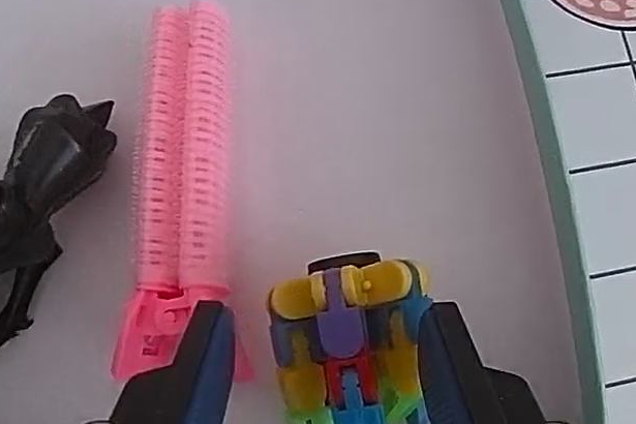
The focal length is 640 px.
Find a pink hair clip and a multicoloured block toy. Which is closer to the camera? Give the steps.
Pink hair clip: pixel (179, 139), depth ≈ 16.3 cm
Multicoloured block toy: pixel (345, 321), depth ≈ 11.9 cm
Comparison: 11.9 < 16.3
Answer: multicoloured block toy
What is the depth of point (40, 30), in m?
0.214
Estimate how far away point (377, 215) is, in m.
0.167
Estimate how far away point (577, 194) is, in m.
0.159
